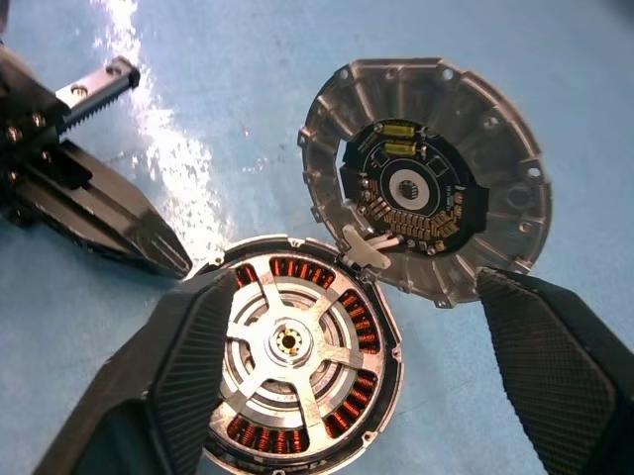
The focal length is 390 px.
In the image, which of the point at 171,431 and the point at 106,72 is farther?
the point at 106,72

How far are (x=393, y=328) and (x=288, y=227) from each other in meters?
0.082

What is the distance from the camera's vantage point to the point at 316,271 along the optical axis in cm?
17.7

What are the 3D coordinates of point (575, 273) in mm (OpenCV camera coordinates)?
(165, 22, 246)

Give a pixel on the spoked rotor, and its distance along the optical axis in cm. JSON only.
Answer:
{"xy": [298, 346], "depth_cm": 16.0}

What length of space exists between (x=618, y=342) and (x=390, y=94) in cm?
8.9

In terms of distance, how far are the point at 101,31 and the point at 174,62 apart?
0.055 m

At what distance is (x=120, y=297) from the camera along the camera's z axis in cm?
18.4

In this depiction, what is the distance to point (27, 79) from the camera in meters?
0.158

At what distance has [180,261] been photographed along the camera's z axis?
0.537ft

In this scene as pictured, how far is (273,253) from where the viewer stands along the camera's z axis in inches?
6.82

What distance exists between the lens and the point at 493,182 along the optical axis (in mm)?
118

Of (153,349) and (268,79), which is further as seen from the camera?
(268,79)

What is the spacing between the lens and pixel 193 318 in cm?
7.5

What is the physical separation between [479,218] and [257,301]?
0.093m

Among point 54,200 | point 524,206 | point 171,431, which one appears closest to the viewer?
point 171,431

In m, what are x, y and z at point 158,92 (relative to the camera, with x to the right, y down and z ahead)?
(-0.097, -0.092, 0.244)

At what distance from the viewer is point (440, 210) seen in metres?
0.138
